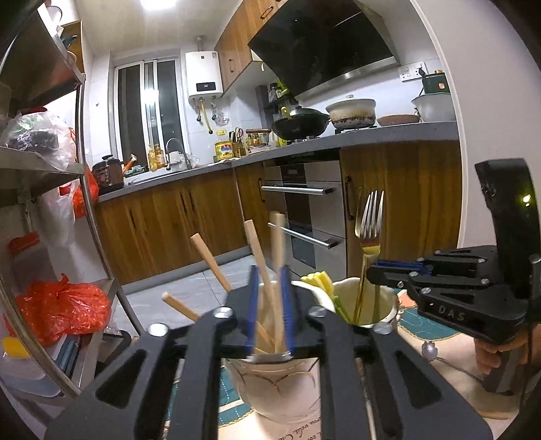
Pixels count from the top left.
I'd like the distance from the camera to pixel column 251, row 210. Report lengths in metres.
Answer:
I'd estimate 1.482 metres.
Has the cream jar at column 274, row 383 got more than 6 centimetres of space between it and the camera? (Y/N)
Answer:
Y
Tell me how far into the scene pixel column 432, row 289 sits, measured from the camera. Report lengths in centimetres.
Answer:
It's roughly 10.2 centimetres from the lens.
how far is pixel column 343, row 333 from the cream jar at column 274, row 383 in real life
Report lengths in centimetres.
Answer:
It's about 7.2 centimetres.
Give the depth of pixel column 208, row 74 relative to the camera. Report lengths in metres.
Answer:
It's 1.624 metres away.
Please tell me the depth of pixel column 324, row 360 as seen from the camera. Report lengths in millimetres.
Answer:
The camera is 55 millimetres from pixel column 324, row 360.
